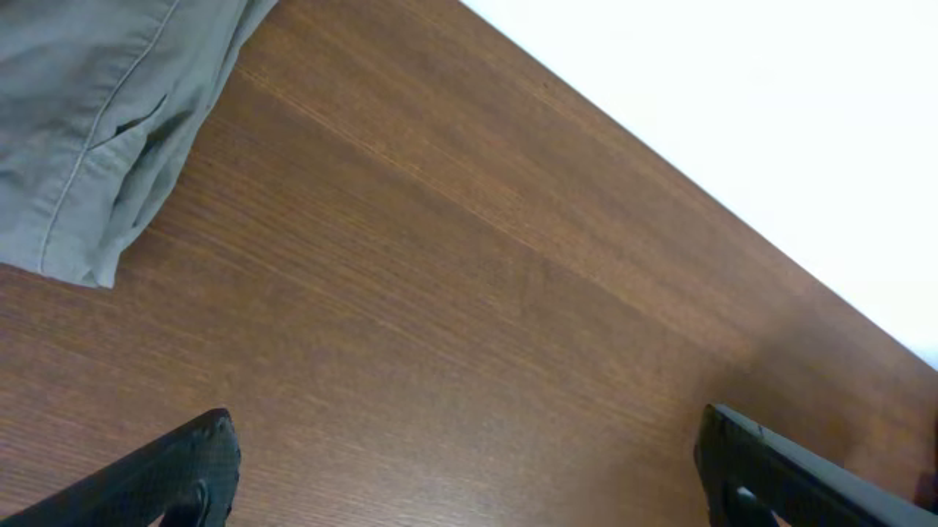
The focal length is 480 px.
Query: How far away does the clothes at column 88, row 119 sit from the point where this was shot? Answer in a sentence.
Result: The range from the camera to the clothes at column 88, row 119 is 8.6 inches.
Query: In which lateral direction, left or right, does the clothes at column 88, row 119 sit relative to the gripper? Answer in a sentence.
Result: Relative to the end effector, the clothes at column 88, row 119 falls on the left.
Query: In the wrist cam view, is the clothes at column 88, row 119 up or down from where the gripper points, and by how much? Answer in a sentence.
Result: The TCP, moving up or down in the tool frame to center on the clothes at column 88, row 119, needs to go 1.4 inches up.
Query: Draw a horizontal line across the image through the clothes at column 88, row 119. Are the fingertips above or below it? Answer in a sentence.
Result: In the image, the fingertips are below the clothes at column 88, row 119.
